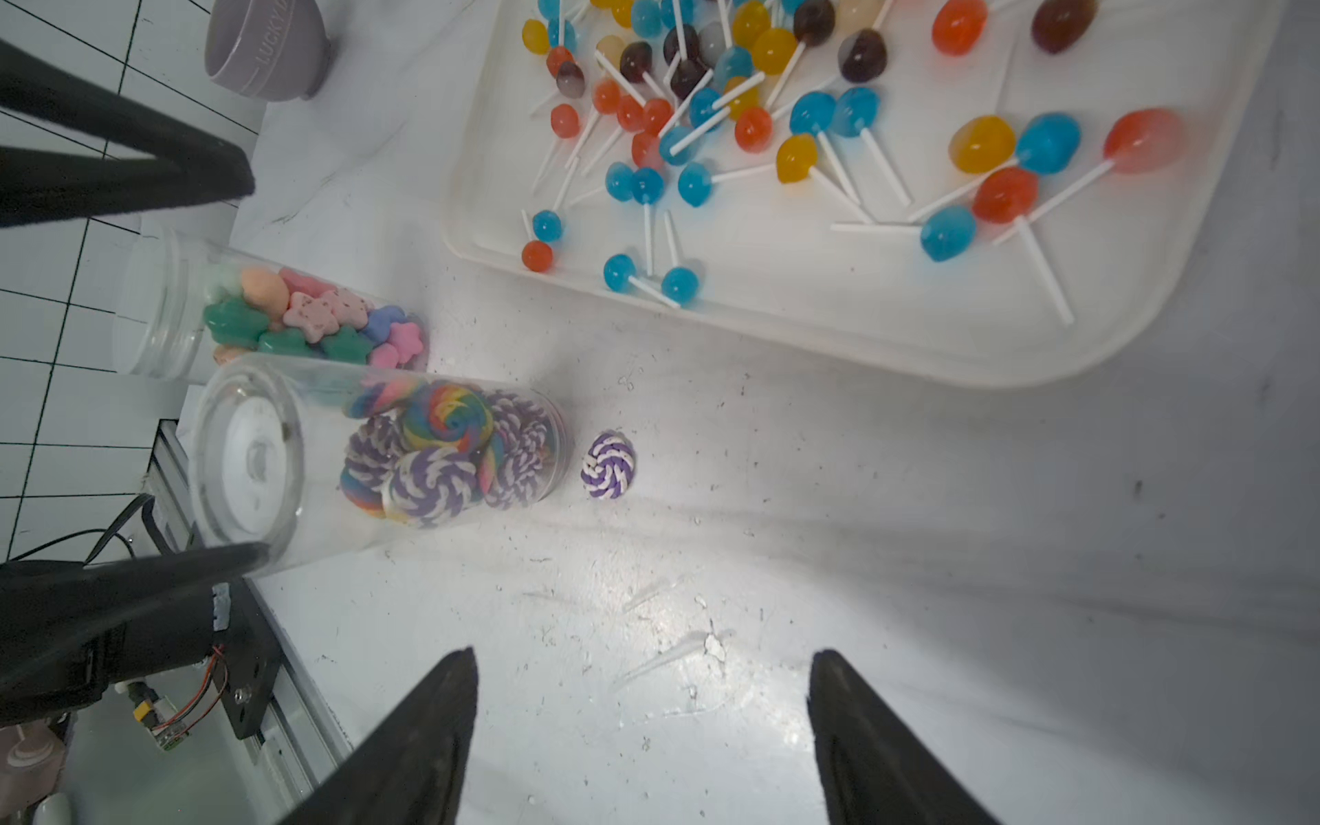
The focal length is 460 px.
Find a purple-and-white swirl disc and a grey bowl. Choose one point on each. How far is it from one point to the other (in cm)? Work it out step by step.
Purple-and-white swirl disc: pixel (612, 459), depth ≈ 20.0 cm
Grey bowl: pixel (268, 44), depth ≈ 36.7 cm
Gap across the image ≈ 40.8 cm
Depth gap = 36.7 − 20.0 = 16.7 cm
Straight-line distance = √(gap across the image² + depth gap²) = √(40.8² + 16.7²) = 44.1 cm
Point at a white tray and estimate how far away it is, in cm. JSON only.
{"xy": [850, 296], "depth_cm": 15.8}
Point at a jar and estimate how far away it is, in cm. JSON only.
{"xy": [341, 456], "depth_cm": 12.7}
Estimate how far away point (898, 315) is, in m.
0.150
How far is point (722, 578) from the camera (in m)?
0.172
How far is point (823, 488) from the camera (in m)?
0.157
